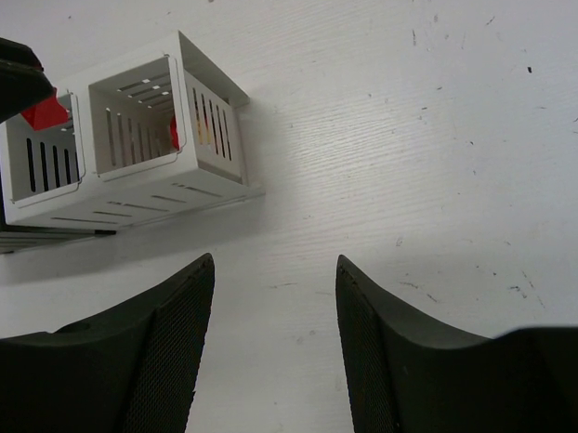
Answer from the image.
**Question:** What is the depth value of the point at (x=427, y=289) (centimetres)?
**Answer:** Close to 32.2 centimetres.

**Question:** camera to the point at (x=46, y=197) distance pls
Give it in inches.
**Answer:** That's 11.4 inches.

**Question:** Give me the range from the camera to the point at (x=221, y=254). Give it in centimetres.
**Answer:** Looks like 38.5 centimetres.

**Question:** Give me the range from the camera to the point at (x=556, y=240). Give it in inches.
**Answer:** About 11.6 inches.

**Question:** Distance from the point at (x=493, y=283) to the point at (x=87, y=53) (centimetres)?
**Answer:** I'd say 52.6 centimetres.

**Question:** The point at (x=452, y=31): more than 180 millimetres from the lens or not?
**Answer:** Yes

